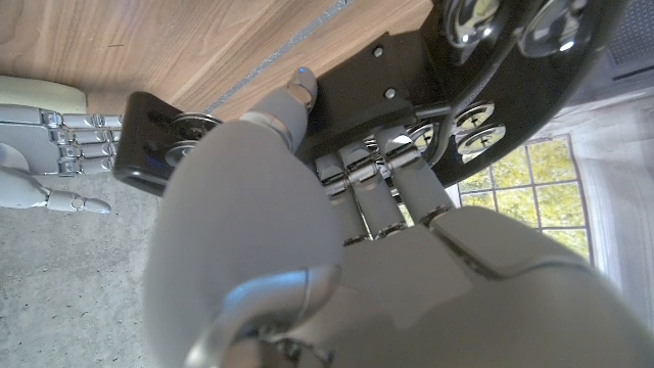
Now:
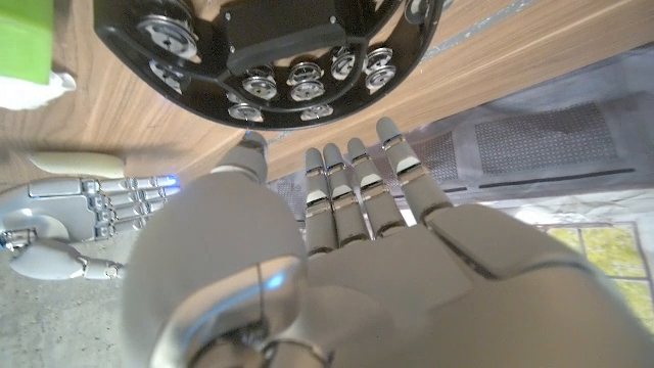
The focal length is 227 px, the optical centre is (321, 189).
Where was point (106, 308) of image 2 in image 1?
[77, 275]
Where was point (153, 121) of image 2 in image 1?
[116, 35]
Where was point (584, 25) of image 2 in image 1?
out of view
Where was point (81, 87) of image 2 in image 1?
out of view
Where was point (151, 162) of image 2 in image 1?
[117, 103]
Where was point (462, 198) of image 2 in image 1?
hidden
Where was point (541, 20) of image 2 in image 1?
out of view
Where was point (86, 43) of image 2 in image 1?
out of view
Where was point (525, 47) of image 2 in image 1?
out of view
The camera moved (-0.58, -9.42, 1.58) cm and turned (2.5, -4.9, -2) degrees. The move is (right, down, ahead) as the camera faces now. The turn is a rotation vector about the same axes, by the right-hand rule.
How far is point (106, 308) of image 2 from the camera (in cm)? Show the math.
Same point in image 1: (77, 275)
Lens distortion: small, but non-square pixels can throw off triangulation
Depth ≈ 67.6 cm
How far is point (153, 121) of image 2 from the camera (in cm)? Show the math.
Same point in image 1: (116, 35)
Lens distortion: small, but non-square pixels can throw off triangulation
Depth ≈ 31.3 cm
